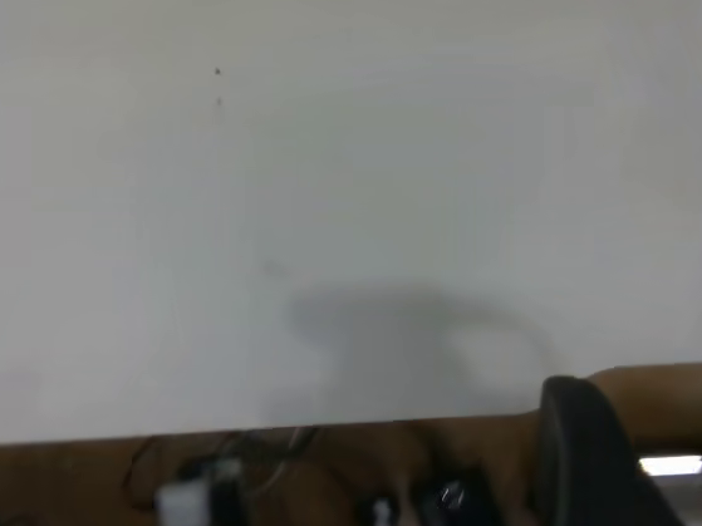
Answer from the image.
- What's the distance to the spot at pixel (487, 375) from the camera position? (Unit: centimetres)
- 47.2 cm
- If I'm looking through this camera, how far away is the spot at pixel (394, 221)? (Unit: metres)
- 0.482 m
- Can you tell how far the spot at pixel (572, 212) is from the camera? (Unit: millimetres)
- 469 mm
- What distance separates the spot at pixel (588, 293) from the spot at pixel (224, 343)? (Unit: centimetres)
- 22.9 cm
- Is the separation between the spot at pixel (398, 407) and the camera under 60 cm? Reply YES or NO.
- YES
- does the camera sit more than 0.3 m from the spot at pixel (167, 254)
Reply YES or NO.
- YES
